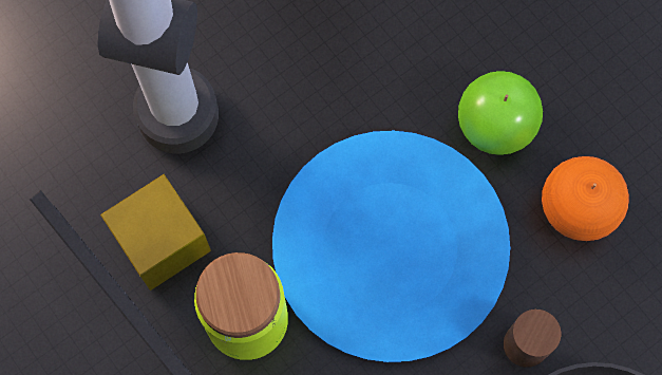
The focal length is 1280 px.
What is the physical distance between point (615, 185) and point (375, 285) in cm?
21.5

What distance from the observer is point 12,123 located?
1.134 meters

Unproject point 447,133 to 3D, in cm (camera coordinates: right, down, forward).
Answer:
(10.2, -4.7, 113.1)

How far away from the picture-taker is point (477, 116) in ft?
3.525

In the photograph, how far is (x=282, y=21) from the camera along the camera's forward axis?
116.0 centimetres

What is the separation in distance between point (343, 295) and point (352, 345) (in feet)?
0.154

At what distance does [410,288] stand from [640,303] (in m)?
0.193

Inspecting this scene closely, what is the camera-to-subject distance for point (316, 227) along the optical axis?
110.0 centimetres

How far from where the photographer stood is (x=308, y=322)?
1.067 m

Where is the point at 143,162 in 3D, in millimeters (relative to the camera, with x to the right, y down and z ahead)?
(-165, -22, 1124)

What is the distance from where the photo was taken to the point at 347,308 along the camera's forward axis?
1.081 metres

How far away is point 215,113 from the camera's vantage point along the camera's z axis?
1.111 metres

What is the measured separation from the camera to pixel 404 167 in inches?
43.80

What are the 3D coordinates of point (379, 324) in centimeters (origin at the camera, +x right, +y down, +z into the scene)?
(4.1, 11.5, 107.6)

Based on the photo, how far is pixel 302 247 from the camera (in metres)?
1.092

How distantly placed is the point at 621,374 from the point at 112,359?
1.374 ft
